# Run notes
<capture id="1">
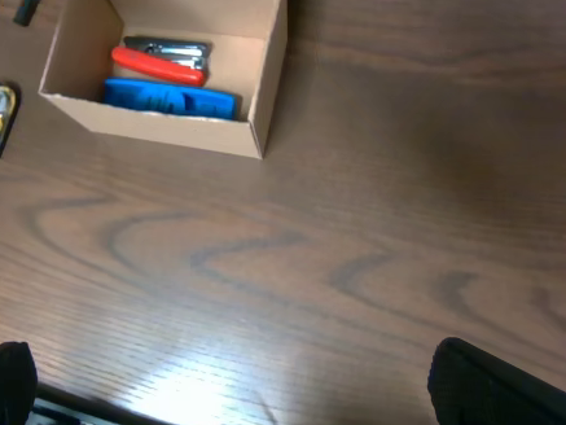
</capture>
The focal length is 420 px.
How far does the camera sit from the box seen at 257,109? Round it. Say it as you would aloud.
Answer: thirty-five centimetres
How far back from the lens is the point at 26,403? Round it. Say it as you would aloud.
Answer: nine centimetres
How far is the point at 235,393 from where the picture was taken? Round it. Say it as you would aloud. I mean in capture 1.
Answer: thirty-nine centimetres
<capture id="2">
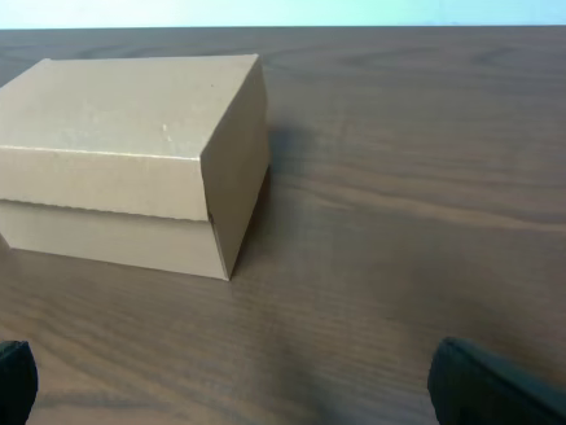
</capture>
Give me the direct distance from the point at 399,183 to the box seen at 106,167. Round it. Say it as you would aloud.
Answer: twenty-two centimetres
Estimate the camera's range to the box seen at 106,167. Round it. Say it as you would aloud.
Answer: twenty-two centimetres
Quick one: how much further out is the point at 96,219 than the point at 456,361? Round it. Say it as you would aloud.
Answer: eighteen centimetres
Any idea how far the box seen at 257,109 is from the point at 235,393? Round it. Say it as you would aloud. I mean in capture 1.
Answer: twenty-six centimetres
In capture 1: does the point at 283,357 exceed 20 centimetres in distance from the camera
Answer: yes
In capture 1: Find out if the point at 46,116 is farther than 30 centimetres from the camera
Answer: yes
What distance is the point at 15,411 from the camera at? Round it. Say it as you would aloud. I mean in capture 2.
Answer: eight centimetres
